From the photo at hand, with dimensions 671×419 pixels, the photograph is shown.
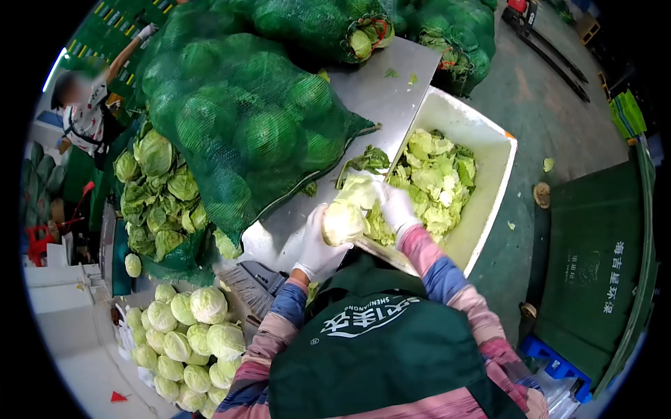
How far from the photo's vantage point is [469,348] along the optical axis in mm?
185

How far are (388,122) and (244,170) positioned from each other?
0.421 m

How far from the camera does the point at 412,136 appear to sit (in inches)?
34.75

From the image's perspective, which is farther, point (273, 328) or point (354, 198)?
point (354, 198)

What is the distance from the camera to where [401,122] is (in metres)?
0.575

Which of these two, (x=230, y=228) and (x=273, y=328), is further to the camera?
(x=230, y=228)

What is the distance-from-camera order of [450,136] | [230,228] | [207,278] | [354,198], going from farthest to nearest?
1. [450,136]
2. [207,278]
3. [354,198]
4. [230,228]

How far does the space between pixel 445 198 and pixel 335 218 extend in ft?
1.991

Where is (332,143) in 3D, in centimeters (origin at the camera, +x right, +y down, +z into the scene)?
(-2.8, -16.2, 48.0)

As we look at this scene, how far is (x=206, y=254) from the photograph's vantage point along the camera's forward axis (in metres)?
0.623

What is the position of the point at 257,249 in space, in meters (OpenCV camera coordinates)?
(-0.261, 0.109, 0.600)

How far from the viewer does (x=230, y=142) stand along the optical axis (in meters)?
0.343

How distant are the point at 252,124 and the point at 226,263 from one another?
47.0 centimetres

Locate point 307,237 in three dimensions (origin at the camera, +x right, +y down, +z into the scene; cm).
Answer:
(-8.0, 5.3, 45.6)

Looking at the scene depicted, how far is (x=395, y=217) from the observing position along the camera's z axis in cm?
43.9

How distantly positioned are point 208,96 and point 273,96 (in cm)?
13.0

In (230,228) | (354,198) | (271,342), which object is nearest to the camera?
(271,342)

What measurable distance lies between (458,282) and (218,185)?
0.491 m

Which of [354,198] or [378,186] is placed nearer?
[378,186]

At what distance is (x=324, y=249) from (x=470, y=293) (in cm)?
30.0

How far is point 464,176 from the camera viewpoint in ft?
2.721

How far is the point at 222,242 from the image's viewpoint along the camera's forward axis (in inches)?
24.00

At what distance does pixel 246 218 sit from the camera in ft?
1.515
